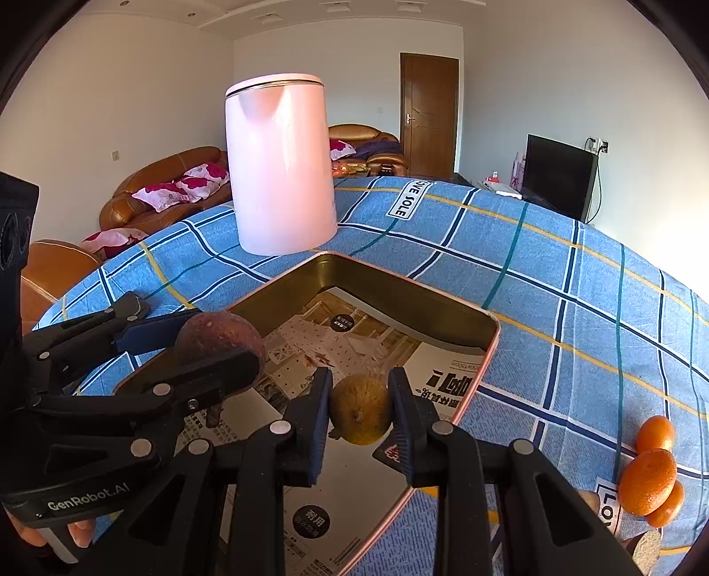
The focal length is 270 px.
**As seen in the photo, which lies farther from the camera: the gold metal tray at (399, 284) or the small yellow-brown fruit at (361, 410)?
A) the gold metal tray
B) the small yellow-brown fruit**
A) the gold metal tray

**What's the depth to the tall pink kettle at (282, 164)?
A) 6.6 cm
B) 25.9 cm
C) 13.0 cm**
B) 25.9 cm

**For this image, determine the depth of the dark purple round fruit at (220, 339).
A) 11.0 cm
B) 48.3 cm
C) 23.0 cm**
A) 11.0 cm

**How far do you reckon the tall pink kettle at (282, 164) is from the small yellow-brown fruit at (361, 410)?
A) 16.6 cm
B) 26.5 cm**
B) 26.5 cm

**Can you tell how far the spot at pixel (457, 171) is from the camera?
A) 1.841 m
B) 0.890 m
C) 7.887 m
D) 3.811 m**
D) 3.811 m

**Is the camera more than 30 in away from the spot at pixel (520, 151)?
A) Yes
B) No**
A) Yes

